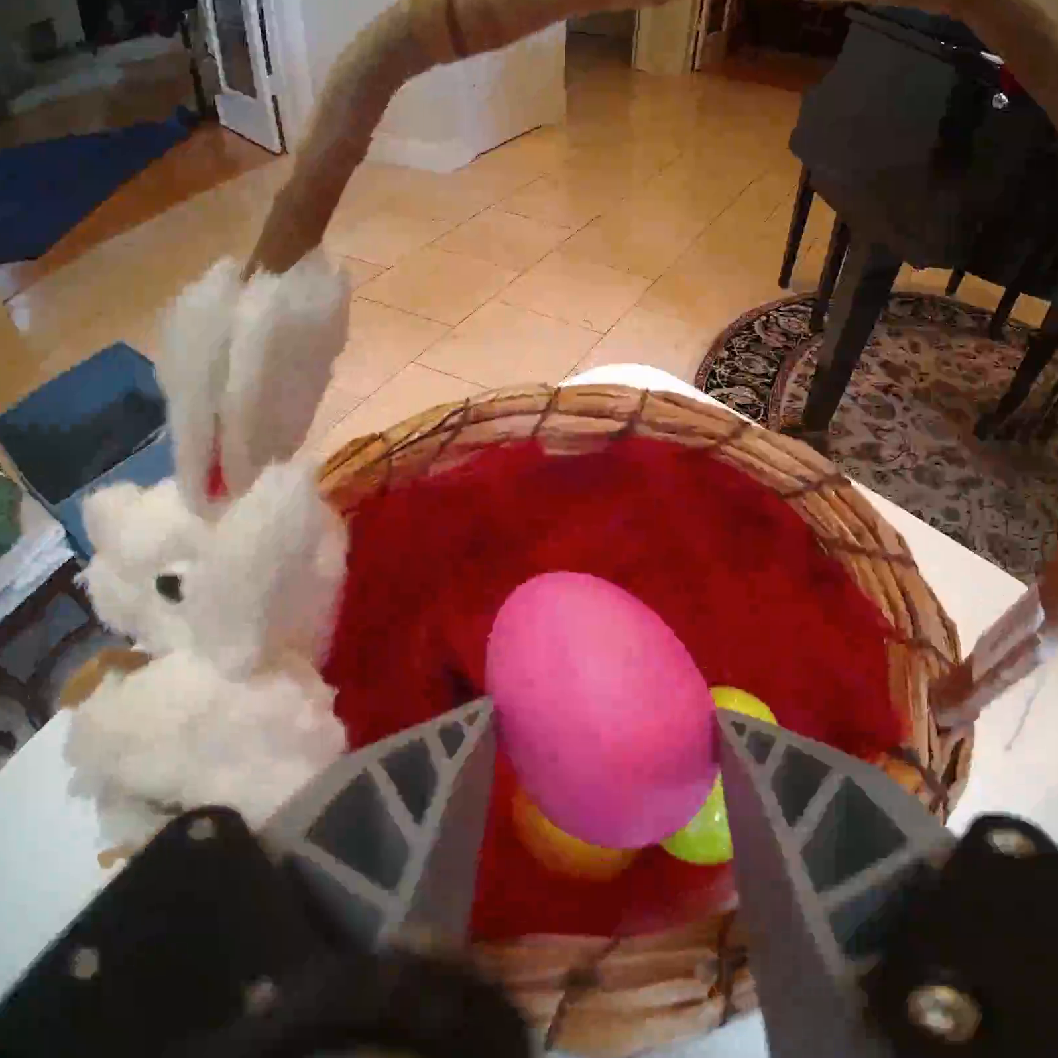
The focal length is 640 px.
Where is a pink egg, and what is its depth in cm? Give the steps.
Location: (602, 702)
Edges: (522, 584), (674, 831)
Apparent size = √((674 - 522)² + (831 - 584)²) = 290 px
Actual size ≈ 5.7 cm
Distance = focal length × actual size / apparent size = 640 × 5.7 / 290 = 12.6 cm
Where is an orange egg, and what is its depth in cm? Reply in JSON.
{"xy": [567, 862], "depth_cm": 16.0}
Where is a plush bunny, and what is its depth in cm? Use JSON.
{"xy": [219, 565], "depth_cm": 12.1}
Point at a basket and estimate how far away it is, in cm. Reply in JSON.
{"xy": [608, 999], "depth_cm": 13.1}
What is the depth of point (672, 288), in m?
2.124
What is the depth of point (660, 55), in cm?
392.2
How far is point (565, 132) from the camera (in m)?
3.083
